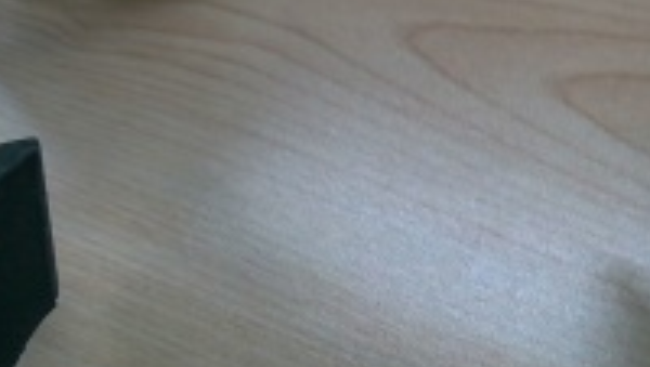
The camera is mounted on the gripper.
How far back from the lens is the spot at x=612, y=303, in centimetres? Approximately 11.1 cm.
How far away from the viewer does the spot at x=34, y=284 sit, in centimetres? 8.2 cm or so.
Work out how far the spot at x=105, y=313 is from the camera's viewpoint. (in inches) It's roughly 4.4 in from the lens.
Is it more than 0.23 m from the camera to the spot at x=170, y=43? no
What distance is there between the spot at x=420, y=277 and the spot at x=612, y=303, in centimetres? It comes to 3.0 cm.
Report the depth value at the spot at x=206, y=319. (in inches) 4.4 in from the camera.
